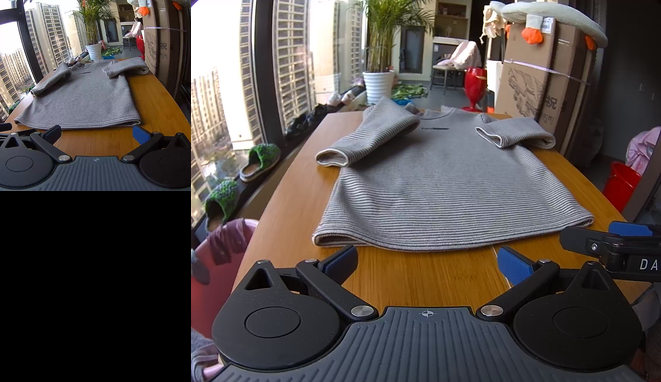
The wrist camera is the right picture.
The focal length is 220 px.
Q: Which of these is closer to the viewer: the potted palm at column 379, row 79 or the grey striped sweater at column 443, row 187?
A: The grey striped sweater is closest.
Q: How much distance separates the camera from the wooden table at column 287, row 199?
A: The camera is 248 mm from the wooden table at column 287, row 199.
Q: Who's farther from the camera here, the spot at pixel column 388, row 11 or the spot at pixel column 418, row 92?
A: The farther one is the spot at pixel column 418, row 92.
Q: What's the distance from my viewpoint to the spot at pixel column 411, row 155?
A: Roughly 340 mm.
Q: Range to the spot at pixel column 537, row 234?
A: 218 mm, roughly.
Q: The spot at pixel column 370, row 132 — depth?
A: Depth: 328 mm.
